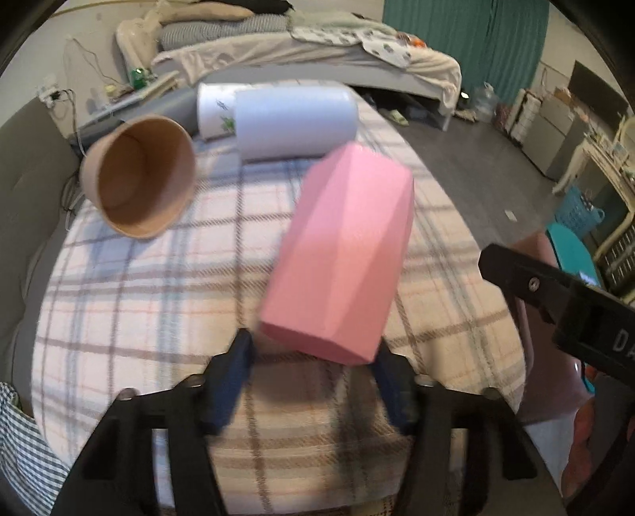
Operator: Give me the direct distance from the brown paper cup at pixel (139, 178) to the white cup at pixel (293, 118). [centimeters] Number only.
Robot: 16.0
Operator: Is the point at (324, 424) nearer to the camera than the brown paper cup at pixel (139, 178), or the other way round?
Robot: point at (324, 424)
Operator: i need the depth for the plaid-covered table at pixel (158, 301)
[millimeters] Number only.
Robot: 134
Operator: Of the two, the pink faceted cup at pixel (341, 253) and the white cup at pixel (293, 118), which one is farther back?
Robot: white cup
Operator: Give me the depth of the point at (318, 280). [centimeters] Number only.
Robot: 8.5
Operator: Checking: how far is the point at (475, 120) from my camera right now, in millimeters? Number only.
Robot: 1671
